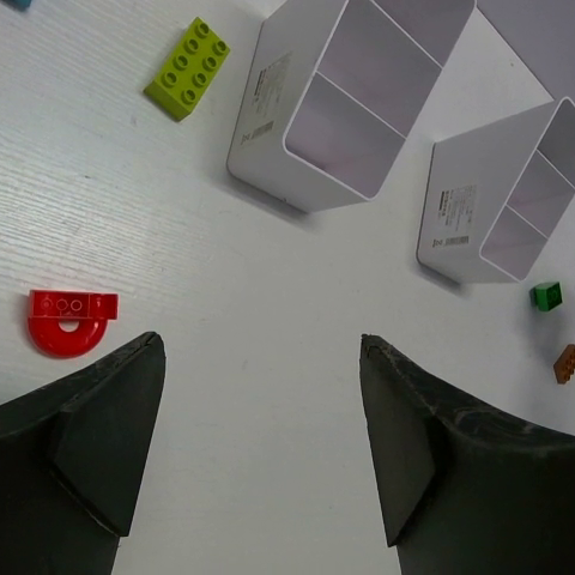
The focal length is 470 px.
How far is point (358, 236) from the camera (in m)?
0.443
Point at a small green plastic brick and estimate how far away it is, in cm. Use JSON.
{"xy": [179, 89], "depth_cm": 31.6}
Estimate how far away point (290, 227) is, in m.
0.394
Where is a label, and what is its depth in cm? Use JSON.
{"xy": [458, 203], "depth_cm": 47.0}
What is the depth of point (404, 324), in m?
0.479
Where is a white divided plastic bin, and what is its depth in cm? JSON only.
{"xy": [346, 71], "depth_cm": 35.9}
